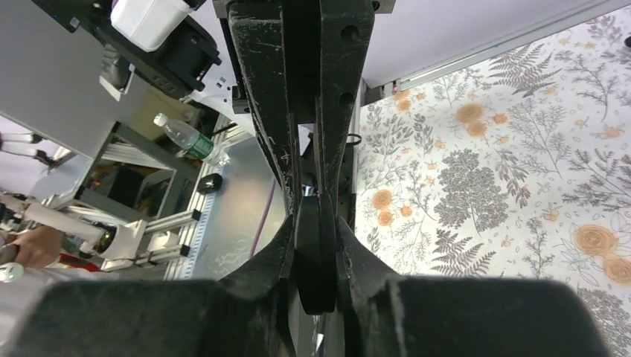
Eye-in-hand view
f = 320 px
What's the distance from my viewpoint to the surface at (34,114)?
approximately 71.1 inches
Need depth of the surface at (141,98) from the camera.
approximately 86.9 inches
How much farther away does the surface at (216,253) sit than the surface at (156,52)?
approximately 15.0 inches
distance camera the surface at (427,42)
approximately 27.6 inches
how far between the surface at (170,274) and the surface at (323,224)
approximately 35.3 inches
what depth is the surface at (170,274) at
approximately 34.4 inches
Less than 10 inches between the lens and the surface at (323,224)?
yes
